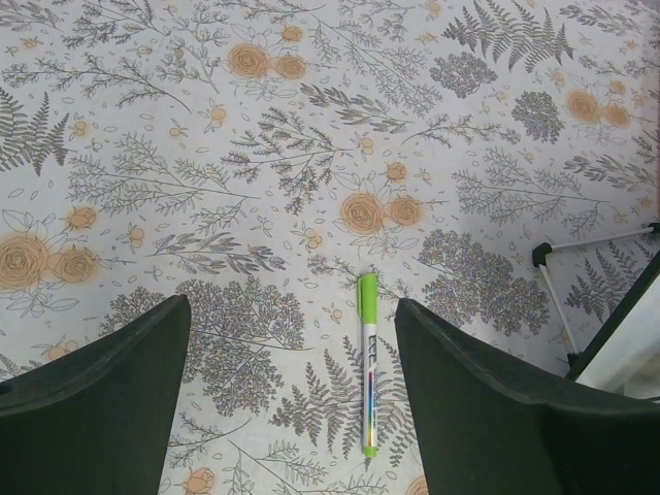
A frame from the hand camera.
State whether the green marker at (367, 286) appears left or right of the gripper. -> right
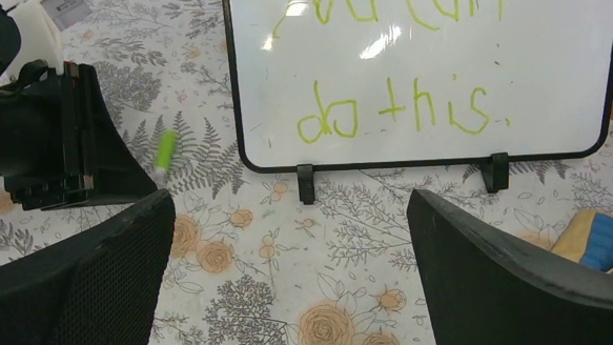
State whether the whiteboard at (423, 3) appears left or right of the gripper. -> right
